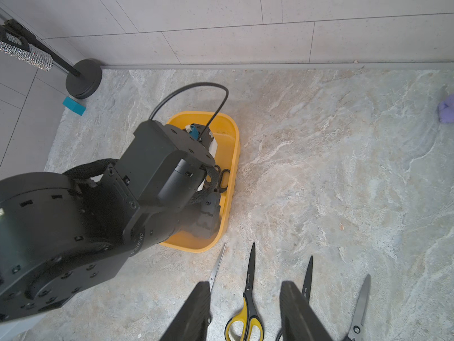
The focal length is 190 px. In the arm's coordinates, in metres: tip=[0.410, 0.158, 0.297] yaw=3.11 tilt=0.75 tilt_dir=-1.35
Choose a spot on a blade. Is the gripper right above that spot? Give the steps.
Blade: at (217, 263)
Going straight down, the gripper lands at: (279, 249)
Error right in the picture ~ -0.123 m
Error up in the picture ~ -0.028 m
Picture right, in the arm's axes = (cos(yaw), sin(yaw)) = (cos(3.11), sin(3.11)) = (-1.000, 0.032)
Picture up, in the arm's axes = (-sin(yaw), cos(yaw)) = (-0.032, -1.000)
Move = error right * picture right + error up * picture up = -0.123 * (-1.000, 0.032) + (-0.028) * (-0.032, -1.000) = (0.124, 0.024) m
Goal = tip + move = (0.410, 0.158) + (0.124, 0.024) = (0.534, 0.182) m
Distance to move = sqrt(0.124**2 + 0.024**2) = 0.126 m
Lined up (within 0.02 m)? 0.126 >= 0.02, so no
